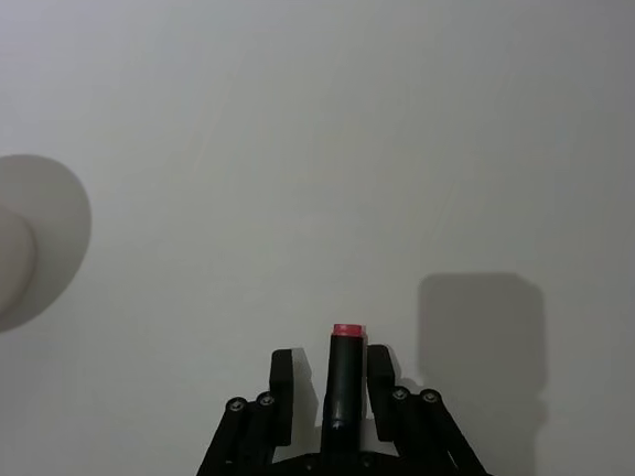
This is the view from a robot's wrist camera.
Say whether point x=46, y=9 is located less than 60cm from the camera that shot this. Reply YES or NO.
YES

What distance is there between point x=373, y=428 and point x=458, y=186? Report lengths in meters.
roughly 0.118m

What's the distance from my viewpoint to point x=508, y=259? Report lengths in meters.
roughly 0.200m

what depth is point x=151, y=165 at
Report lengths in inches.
roughly 8.9in

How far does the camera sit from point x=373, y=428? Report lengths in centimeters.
roughly 17.9cm

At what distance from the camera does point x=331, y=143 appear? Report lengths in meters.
roughly 0.222m

